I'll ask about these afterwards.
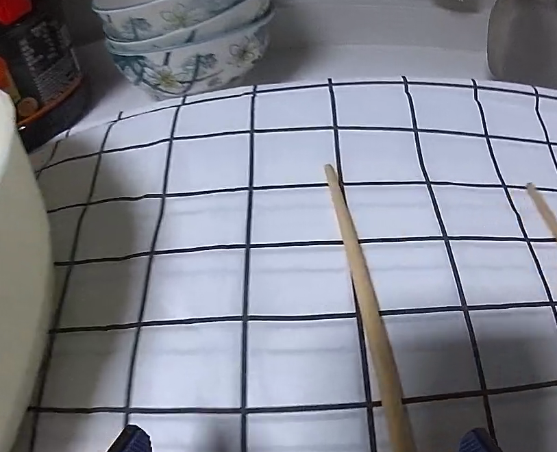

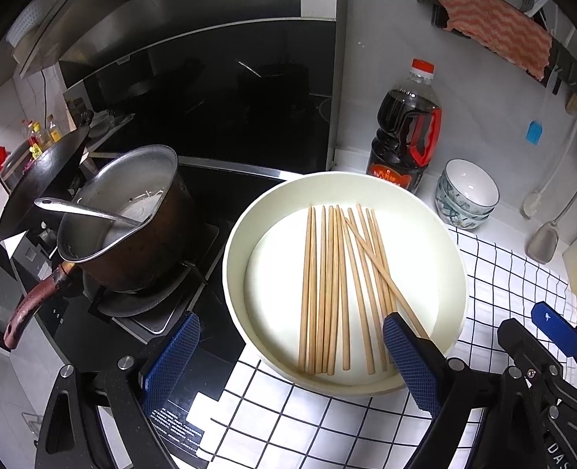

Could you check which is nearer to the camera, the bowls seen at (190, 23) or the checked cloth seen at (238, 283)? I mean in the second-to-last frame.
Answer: The checked cloth.
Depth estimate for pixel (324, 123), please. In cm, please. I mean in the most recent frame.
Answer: 34.6 cm.
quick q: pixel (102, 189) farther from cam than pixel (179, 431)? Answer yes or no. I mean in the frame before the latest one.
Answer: Yes.
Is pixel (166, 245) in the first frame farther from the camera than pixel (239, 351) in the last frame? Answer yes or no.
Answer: No.
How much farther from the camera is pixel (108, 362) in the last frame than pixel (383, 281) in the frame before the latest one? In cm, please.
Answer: 5.8 cm.
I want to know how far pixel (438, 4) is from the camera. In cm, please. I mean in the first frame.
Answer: 31.8 cm.
